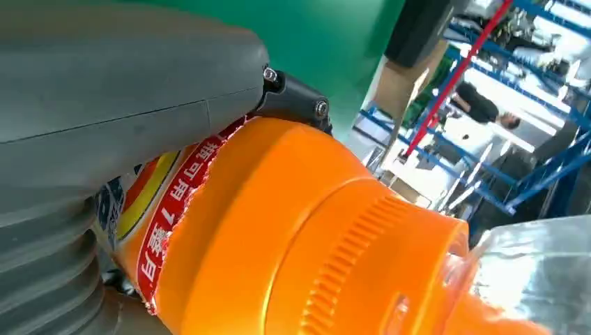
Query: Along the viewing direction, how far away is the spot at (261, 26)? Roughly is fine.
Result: Roughly 39 cm.
